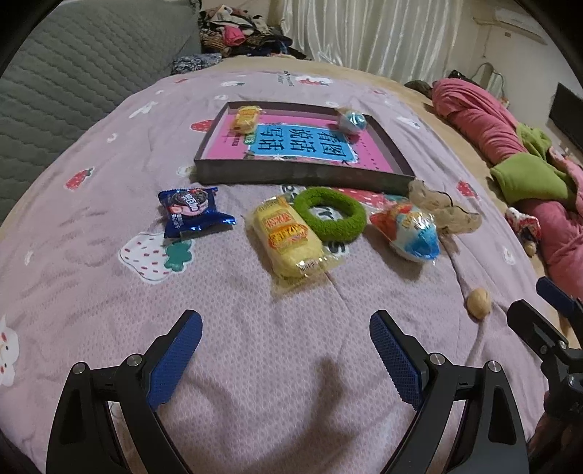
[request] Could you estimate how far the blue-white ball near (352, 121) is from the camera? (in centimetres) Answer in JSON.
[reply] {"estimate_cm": 33.8}
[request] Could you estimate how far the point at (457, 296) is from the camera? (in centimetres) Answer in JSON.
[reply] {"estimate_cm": 18.9}
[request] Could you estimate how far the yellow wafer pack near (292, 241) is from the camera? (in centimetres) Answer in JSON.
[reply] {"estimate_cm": 18.4}
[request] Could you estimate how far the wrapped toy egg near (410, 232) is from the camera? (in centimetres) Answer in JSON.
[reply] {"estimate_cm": 18.2}
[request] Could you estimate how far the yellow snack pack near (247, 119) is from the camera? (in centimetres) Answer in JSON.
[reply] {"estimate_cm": 33.4}
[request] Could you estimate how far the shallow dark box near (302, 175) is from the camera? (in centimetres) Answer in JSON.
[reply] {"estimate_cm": 27.3}
